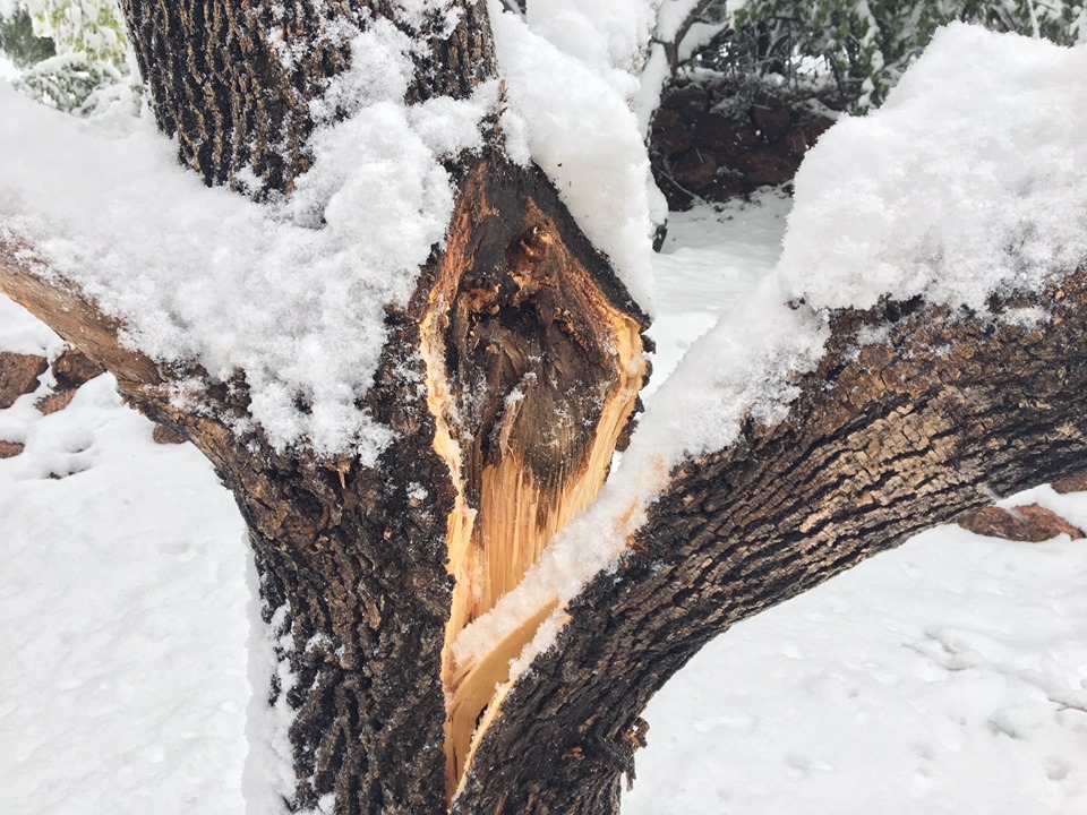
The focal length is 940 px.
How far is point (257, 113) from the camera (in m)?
0.73
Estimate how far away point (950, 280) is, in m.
0.68
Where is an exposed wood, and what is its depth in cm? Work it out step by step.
Position in the image: (518, 396)
Opposite edges: (454, 786), (540, 174)
Span in pixels = √((540 − 454)² + (786 − 174)²) = 618 px
Physical span ≈ 52.0 cm
Depth = focal length × physical span ÷ span in pixels = 940 × 52.0 ÷ 618 = 79.1 cm
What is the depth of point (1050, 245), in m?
0.66
